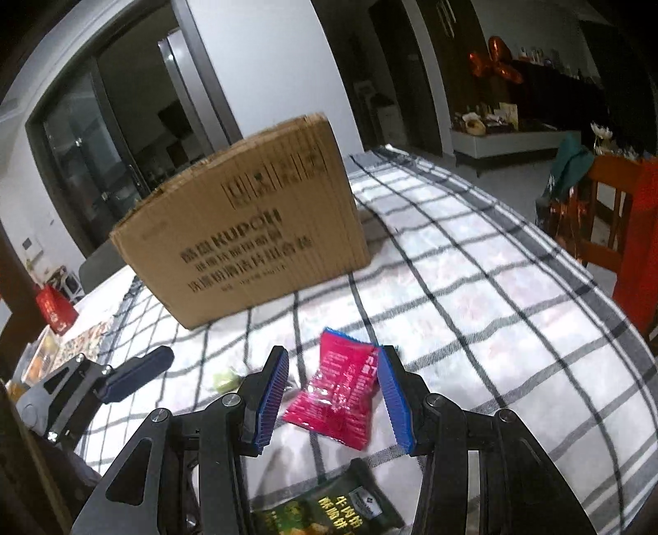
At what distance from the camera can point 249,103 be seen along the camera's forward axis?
1.003 m

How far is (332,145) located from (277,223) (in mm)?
77

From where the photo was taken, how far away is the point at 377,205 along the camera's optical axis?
0.344 meters

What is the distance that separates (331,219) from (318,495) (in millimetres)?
203

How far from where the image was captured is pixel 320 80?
98.8 centimetres

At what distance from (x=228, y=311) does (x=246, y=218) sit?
0.374 ft

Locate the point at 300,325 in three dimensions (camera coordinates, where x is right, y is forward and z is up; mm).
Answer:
(-29, 225, -38)

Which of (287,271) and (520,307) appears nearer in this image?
(520,307)

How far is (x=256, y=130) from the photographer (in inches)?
43.58

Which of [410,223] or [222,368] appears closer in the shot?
[222,368]

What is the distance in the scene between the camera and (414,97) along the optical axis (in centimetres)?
223.9

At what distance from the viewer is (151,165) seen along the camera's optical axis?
2.717 meters

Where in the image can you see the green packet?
(329, 508)

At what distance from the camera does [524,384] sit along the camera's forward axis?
0.121 meters

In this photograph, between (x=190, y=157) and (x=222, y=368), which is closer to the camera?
(x=222, y=368)

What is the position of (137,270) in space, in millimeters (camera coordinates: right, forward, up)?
(-197, 201, 13)

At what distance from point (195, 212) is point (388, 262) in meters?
0.187

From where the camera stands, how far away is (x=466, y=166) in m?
2.009
